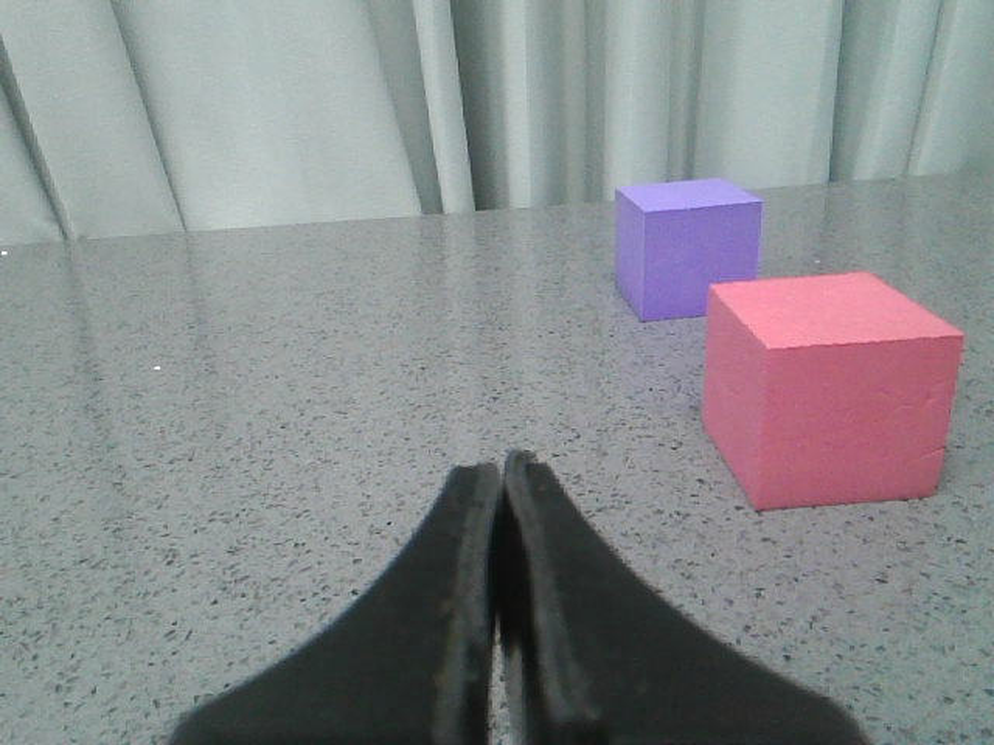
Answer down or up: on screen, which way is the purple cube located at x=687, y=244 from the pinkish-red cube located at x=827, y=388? up
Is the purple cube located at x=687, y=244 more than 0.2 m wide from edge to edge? nope
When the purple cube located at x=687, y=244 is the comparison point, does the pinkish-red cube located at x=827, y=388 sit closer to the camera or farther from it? closer
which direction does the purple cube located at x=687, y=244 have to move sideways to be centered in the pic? left
